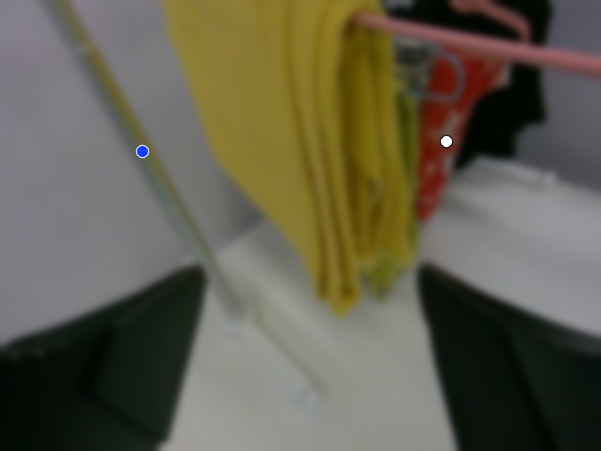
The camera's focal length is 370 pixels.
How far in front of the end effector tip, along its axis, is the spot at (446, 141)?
0.299 metres.
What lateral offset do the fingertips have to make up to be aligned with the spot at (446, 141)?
0.174 metres right.
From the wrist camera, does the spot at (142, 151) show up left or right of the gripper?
Left.
